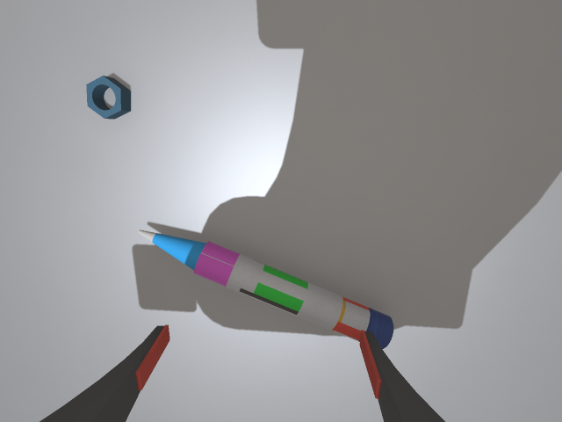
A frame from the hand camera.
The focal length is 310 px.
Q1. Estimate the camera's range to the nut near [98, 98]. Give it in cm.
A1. 12

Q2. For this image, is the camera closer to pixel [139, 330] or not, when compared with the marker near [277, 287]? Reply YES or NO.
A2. NO.

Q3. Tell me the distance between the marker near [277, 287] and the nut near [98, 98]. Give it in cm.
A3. 10

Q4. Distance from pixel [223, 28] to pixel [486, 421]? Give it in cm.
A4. 20

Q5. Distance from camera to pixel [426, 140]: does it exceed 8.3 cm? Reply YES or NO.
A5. YES.

